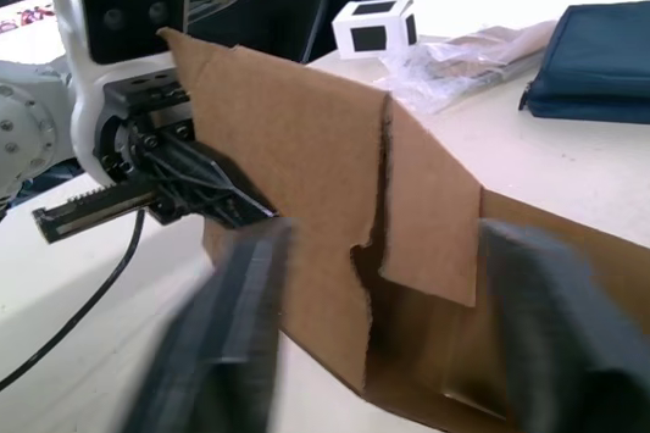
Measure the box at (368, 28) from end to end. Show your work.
Real size ≈ 13.1 cm
Opposite edges: (335, 32), (415, 24)
Apparent size = √((415 - 335)² + (32 - 24)²) = 80 px
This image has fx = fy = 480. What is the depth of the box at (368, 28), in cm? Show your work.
Depth = focal length · real size / apparent size = 480 · 13.1 / 80 = 78.6 cm
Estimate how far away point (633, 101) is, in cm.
44.6
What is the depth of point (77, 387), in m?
0.33
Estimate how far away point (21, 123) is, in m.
0.23
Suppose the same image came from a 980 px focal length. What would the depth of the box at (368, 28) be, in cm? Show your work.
Depth = focal length · real size / apparent size = 980 · 13.1 / 80 = 160.5 cm
